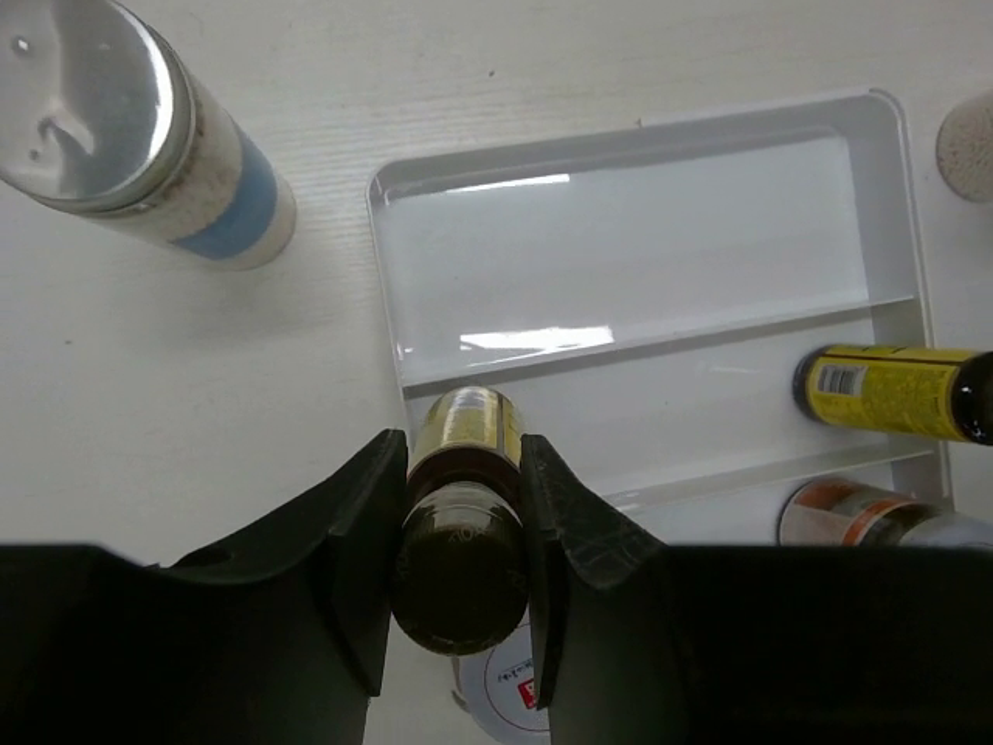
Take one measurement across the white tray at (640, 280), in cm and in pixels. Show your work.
Actual span ≈ 26.9 cm
Edge pixels: (395, 355), (922, 290)
Span in pixels = √((922 − 395)² + (355 − 290)²) = 531 px
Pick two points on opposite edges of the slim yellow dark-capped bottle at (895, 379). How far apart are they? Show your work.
Actual span ≈ 3.7 cm
Edge pixels: (891, 430), (898, 348)
Span in pixels = √((898 − 891)² + (430 − 348)²) = 82 px
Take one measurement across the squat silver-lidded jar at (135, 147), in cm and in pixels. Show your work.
Actual span ≈ 5.6 cm
Edge pixels: (109, 227), (169, 47)
Span in pixels = √((169 − 109)² + (227 − 47)²) = 190 px
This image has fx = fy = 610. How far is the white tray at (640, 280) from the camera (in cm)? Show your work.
Distance = focal length × actual span ÷ span in pixels = 610 × 26.9 ÷ 531 = 30.9 cm
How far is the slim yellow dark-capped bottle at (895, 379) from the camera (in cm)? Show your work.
Distance = focal length × actual span ÷ span in pixels = 610 × 3.7 ÷ 82 = 27.5 cm
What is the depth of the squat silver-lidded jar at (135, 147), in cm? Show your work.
Distance = focal length × actual span ÷ span in pixels = 610 × 5.6 ÷ 190 = 18.0 cm
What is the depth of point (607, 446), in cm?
32.8
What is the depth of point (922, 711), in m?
0.028
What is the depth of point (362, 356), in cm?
31.9
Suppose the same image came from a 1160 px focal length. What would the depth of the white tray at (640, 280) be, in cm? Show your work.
Distance = focal length × actual span ÷ span in pixels = 1160 × 26.9 ÷ 531 = 58.8 cm
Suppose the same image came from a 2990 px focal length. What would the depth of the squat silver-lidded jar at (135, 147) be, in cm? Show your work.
Distance = focal length × actual span ÷ span in pixels = 2990 × 5.6 ÷ 190 = 88.1 cm
